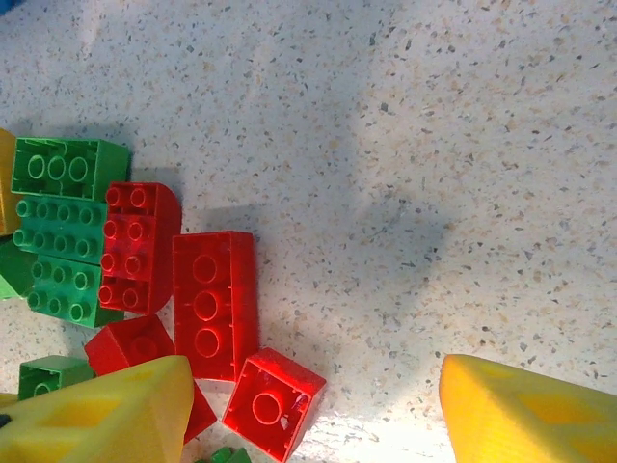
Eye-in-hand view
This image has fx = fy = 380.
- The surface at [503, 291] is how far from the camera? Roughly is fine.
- It's about 6 inches away.
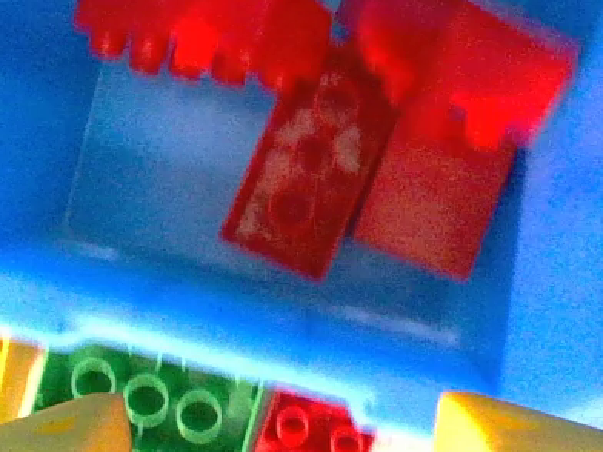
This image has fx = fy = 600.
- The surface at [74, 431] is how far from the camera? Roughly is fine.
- It's about 3 inches away.
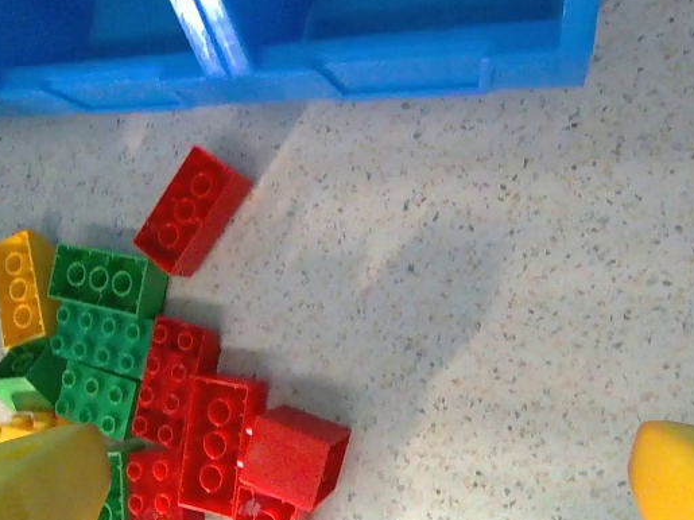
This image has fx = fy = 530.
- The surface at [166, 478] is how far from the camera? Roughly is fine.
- It's about 10 inches away.
